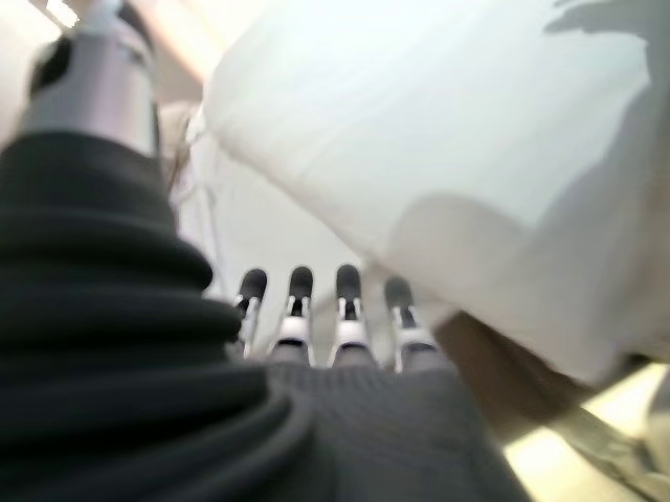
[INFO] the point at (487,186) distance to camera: 36.2 centimeters
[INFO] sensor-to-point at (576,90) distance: 34.7 centimeters
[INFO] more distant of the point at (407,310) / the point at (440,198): the point at (440,198)
